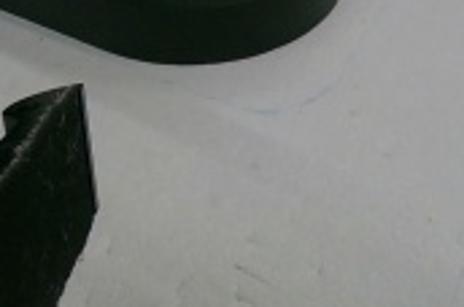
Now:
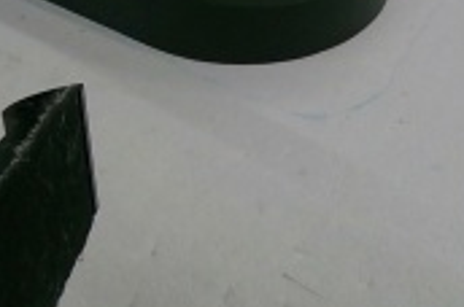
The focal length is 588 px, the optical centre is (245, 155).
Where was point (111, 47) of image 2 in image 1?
[69, 53]
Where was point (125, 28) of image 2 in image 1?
[82, 34]
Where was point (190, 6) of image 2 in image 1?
[141, 10]
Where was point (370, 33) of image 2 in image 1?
[322, 29]
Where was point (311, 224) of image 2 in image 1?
[263, 216]
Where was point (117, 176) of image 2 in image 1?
hidden
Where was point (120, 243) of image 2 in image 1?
hidden
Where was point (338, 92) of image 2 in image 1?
[291, 87]
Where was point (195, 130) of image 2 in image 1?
[151, 130]
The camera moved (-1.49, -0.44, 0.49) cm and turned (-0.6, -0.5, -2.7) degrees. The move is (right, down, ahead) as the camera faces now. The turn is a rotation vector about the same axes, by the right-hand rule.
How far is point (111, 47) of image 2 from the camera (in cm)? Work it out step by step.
Match in image 1: (69, 53)
Lens distortion: small
Without the rotation = (69, 53) rotated by (0.6, 0.5, 2.7) degrees = (79, 39)
Parallax in x = 79 - 111 = -32 px
Pixels from centre = 79 - 245 = -166 px
Depth = (focal length × move right - pixels from centre × move ahead) / parallax = (588 × (-1.49) - (-166) × 0.49) / (-32) = (-876.12 - (-81.34)) / (-32) = -794.78 / (-32) = 24.8 cm
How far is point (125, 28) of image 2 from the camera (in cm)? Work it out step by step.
Match in image 1: (82, 34)
Lens distortion: small
Without the rotation = (82, 34) rotated by (0.6, 0.5, 2.7) degrees = (93, 20)
Parallax in x = 93 - 125 = -32 px
Pixels from centre = 93 - 245 = -152 px
Depth = (focal length × move right - pixels from centre × move ahead) / parallax = (588 × (-1.49) - (-152) × 0.49) / (-32) = (-876.12 - (-74.48)) / (-32) = -801.64 / (-32) = 25.1 cm
